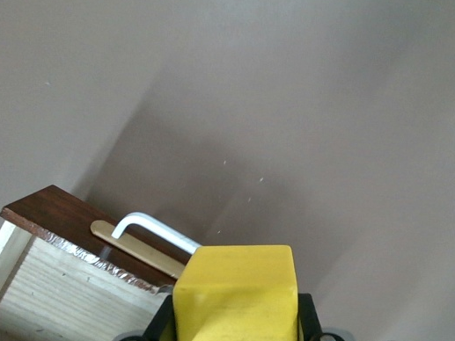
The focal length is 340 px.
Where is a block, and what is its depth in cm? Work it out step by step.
Pixel: (237, 313)
Edges: (175, 321), (298, 319)
Span in pixels = √((298 − 175)² + (321 − 319)²) = 123 px
Physical span ≈ 5.1 cm
Depth = focal length × physical span / span in pixels = 340 × 5.1 / 123 = 14.1 cm
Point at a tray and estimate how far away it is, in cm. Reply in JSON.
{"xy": [65, 300], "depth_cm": 36.2}
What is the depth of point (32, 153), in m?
0.439
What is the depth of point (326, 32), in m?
0.418
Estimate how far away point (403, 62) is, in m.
0.434
